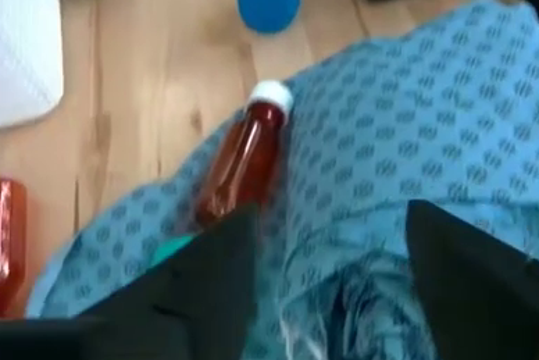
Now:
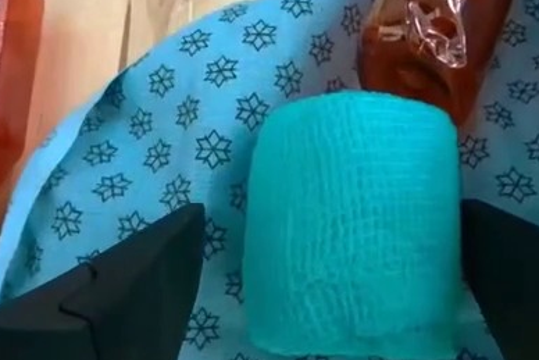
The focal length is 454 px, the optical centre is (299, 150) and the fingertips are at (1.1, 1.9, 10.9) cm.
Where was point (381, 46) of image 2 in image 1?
[203, 212]
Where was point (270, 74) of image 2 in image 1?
[157, 226]
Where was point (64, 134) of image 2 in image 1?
[53, 268]
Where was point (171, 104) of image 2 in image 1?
[109, 246]
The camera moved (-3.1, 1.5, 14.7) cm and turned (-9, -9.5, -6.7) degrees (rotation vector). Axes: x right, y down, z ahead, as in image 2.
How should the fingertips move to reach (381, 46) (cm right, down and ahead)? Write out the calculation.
Same point in image 1: (203, 212)
Lens distortion: small
With the camera's turn undone = (203, 212) rotated by (9, 9.5, 6.7) degrees = (278, 133)
Parallax in x = 278 − 381 = -103 px
Pixels from centre = 278 − 299 = -21 px
Depth = (focal length × move right − pixels from centre × move ahead) / parallax = (454 × (-3.1) − (-21) × 14.7) / (-103) = (-1407.4 − (-308.7)) / (-103) = -1098.7 / (-103) = 10.7 cm
Right of the camera = (x − centre x) × depth / focal length = (381 − 299) × 10.7 / 454 = 1.9 cm
Down from the camera = (y − centre y) × depth / focal length = (46 − 150) × 10.7 / 454 = -2.5 cm
Offset = (right, down, depth) − fingertips = (1.9, -2.5, 10.7) − (1.1, 1.9, 10.9) = (0.8, -4.4, -0.2) cm
Between the fingers? no
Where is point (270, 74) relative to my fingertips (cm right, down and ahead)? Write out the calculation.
Same point in image 1: (157, 226)
Lens distortion: small
With the camera's turn undone = (157, 226) rotated by (9, 9.5, 6.7) degrees = (234, 141)
Parallax in y = 141 − 74 = 67 px
Pixels from centre = 141 − 150 = -9 px
Depth = (focal length × move down − pixels from centre × move ahead) / parallax = (454 × 1.5 − (-9) × 14.7) / 67 = (681 − (-132.3)) / 67 = 813.3 / 67 = 12.1 cm
Right of the camera = (x − centre x) × depth / focal length = (270 − 299) × 12.1 / 454 = -0.8 cm
Down from the camera = (y − centre y) × depth / focal length = (74 − 150) × 12.1 / 454 = -2.0 cm
Offset = (right, down, depth) − fingertips = (-0.8, -2.0, 12.1) − (1.1, 1.9, 10.9) = (-1.9, -3.9, 1.2) cm
Between the fingers? no
